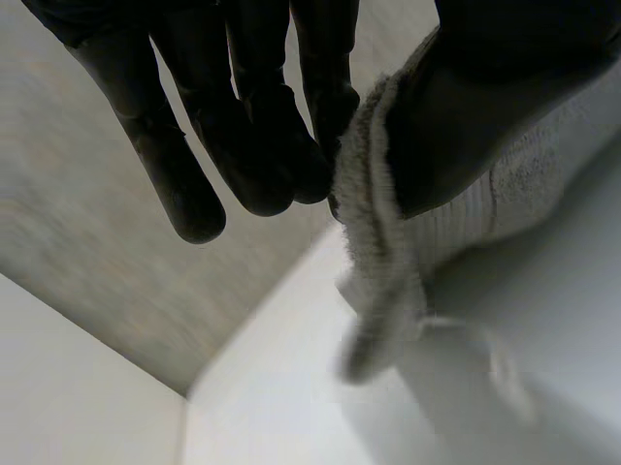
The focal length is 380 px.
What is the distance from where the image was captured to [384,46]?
0.668 metres

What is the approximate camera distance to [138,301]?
24.20 inches

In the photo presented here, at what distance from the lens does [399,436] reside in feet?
0.871

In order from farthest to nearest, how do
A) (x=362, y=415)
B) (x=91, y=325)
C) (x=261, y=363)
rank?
(x=91, y=325) > (x=261, y=363) > (x=362, y=415)

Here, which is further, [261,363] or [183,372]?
[183,372]

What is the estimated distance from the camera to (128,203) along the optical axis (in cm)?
59.3

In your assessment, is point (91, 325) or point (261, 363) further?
point (91, 325)

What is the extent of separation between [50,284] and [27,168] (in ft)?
0.580

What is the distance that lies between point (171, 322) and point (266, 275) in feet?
0.573

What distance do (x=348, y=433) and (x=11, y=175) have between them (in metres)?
0.581

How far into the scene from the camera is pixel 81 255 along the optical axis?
1.919ft

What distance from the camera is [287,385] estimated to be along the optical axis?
42.4 centimetres

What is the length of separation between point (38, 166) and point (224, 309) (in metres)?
0.355

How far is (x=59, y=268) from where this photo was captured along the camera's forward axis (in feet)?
1.902

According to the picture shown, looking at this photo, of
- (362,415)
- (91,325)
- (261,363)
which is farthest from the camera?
(91,325)

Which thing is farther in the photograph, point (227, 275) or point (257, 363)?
point (227, 275)

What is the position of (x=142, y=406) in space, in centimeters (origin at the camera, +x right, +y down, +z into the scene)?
(-24.0, 24.3, 53.7)

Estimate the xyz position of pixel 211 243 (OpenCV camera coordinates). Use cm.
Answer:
(-16.7, 1.3, 63.4)

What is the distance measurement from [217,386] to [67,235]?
324mm

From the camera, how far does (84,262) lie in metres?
0.588

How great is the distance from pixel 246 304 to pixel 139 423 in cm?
23.7

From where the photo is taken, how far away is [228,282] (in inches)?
25.51

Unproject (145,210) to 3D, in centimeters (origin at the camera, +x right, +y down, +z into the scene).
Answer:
(-26.3, -4.0, 60.1)
